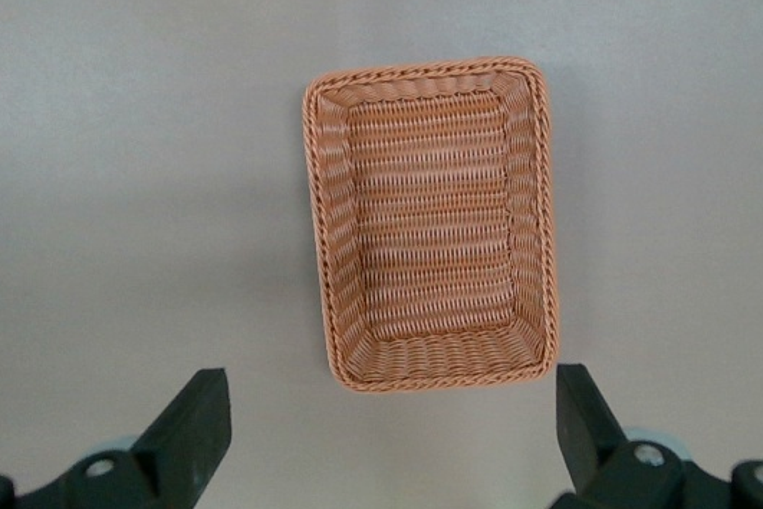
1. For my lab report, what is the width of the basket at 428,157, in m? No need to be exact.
0.24
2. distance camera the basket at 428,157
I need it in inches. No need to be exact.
24
